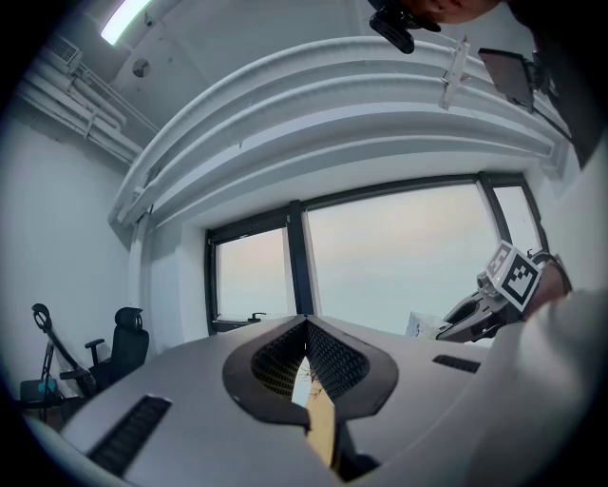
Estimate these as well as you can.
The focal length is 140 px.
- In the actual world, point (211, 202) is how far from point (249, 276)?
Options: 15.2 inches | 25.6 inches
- 25.6 inches
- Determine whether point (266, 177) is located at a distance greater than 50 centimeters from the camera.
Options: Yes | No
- Yes
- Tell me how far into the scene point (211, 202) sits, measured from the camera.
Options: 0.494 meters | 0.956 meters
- 0.956 meters
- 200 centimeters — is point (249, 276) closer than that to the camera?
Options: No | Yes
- Yes
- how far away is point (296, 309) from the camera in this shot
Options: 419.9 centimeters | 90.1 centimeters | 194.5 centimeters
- 90.1 centimeters
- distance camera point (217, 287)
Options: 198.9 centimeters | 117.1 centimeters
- 117.1 centimeters
